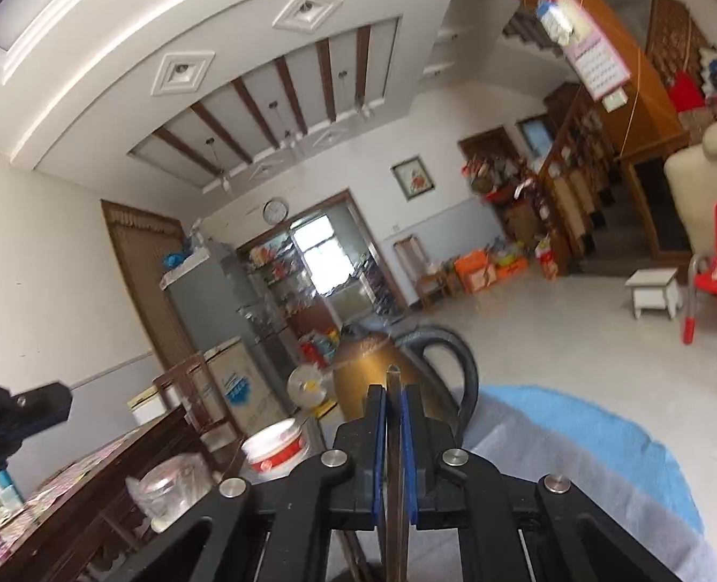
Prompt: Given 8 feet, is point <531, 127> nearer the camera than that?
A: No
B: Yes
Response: A: No

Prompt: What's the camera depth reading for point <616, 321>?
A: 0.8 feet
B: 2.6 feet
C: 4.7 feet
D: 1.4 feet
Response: C: 4.7 feet

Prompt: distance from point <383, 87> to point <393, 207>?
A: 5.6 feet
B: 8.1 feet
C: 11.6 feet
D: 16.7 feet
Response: A: 5.6 feet

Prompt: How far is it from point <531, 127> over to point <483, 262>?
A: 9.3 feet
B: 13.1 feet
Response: A: 9.3 feet

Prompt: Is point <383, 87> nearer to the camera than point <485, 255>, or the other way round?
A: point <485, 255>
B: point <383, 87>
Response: B: point <383, 87>

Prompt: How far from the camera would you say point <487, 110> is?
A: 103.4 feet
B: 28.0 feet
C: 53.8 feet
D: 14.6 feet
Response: D: 14.6 feet

